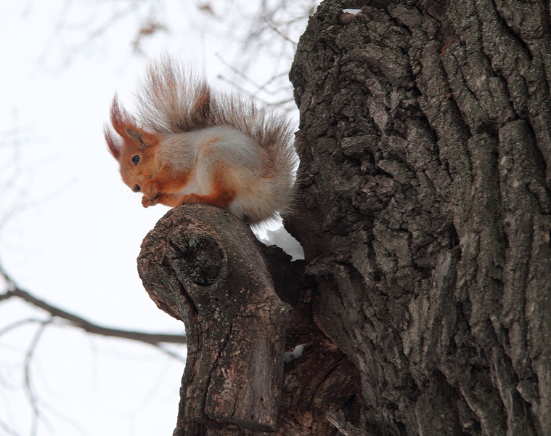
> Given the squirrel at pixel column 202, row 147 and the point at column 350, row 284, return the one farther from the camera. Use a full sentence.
Looking at the squirrel at pixel column 202, row 147 and the point at column 350, row 284, the one further back is the squirrel at pixel column 202, row 147.
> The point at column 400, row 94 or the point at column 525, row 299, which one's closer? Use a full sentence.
Of the point at column 525, row 299 and the point at column 400, row 94, the camera is closer to the point at column 525, row 299.
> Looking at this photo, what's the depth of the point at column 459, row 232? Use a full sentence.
Relative to the camera, the point at column 459, row 232 sits at a depth of 56.8 cm.
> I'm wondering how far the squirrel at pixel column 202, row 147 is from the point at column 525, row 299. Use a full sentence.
As the crow flies, the point at column 525, row 299 to the squirrel at pixel column 202, row 147 is 32.3 cm.
